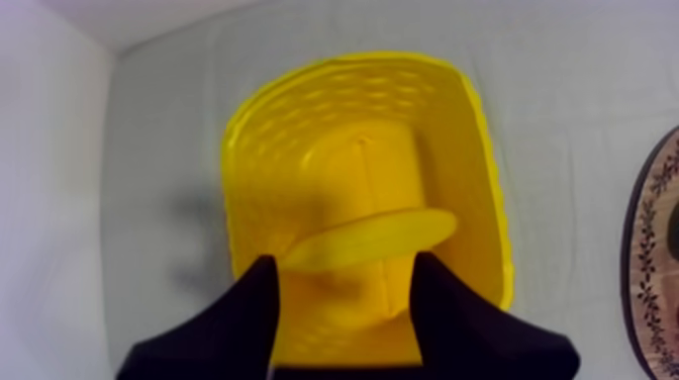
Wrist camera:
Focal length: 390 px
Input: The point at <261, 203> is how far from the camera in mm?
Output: 315 mm
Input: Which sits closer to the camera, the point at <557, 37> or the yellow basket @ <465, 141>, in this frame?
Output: the yellow basket @ <465, 141>
